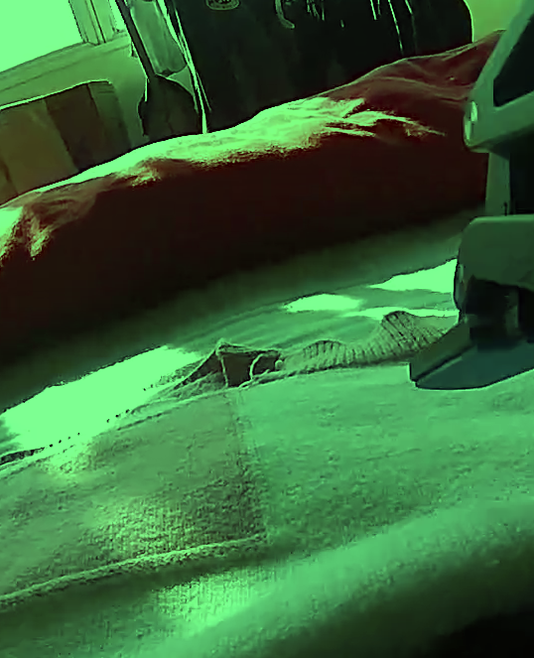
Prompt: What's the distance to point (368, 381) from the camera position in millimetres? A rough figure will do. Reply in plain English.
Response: Somewhere near 271 mm.

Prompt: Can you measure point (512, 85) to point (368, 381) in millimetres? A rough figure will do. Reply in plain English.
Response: About 190 mm, straight-line.

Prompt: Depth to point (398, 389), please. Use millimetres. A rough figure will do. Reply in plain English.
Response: About 258 mm from the camera.

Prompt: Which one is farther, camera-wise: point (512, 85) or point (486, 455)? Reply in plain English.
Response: Probably point (486, 455).

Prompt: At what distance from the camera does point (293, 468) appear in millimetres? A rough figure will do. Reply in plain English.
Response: Approximately 214 mm.

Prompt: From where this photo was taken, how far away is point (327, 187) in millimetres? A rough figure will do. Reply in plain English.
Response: 676 mm, roughly.

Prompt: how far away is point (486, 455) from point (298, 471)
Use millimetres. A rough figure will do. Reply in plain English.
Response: That's roughly 55 mm.

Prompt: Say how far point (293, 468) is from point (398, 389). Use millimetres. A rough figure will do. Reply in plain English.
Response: They're about 62 mm apart.

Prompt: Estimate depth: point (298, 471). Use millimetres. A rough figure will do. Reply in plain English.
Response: Its depth is about 212 mm.

